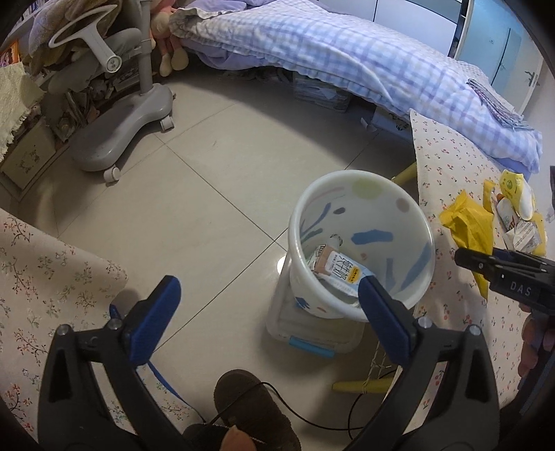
Using depth, how far is the small carton located at x=342, y=269 from the white trash bin located at x=361, y=175?
[a] 282 millimeters [b] 146 millimeters
b

What is the depth value of the small carton located at x=342, y=269?
[a] 501 millimeters [b] 196 millimeters [c] 123 millimeters [d] 313 millimeters
d

What is the depth value of the surface at x=299, y=44?
[a] 323 millimeters [b] 533 millimeters
b

Quick one: depth of the bed located at x=347, y=62?
[a] 472 millimeters [b] 285 millimeters [c] 780 millimeters
a

Estimate the real-world distance between the surface at x=188, y=311 and the bed located at x=347, y=62.
[a] 794 millimeters [b] 476 millimeters
a

Seen from the camera, which is farther off, the white trash bin located at x=361, y=175 or the surface at x=188, y=311?
[a] the white trash bin located at x=361, y=175 [b] the surface at x=188, y=311
b

